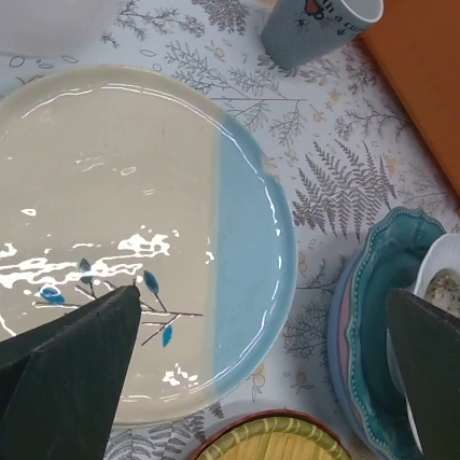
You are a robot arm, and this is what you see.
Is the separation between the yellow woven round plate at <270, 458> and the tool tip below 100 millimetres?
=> no
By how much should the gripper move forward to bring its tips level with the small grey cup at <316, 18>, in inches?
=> roughly 9.8 inches
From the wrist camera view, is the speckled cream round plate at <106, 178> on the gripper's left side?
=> yes
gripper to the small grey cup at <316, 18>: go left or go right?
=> right
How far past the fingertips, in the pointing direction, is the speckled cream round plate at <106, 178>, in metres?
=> roughly 0.101 metres
